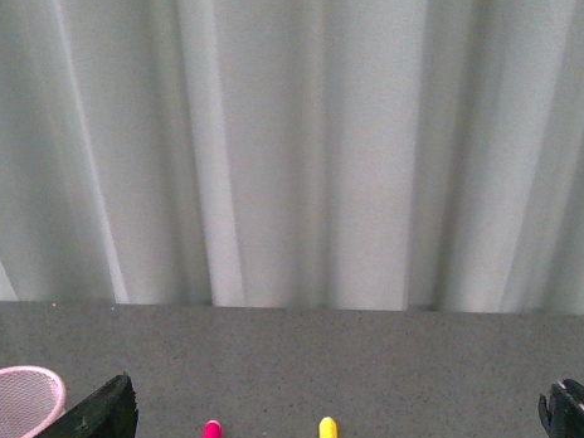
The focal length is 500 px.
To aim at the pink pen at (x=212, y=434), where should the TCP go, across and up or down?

8.0 cm to the left; 27.1 cm down

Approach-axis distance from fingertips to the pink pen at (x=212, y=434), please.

23.9 cm

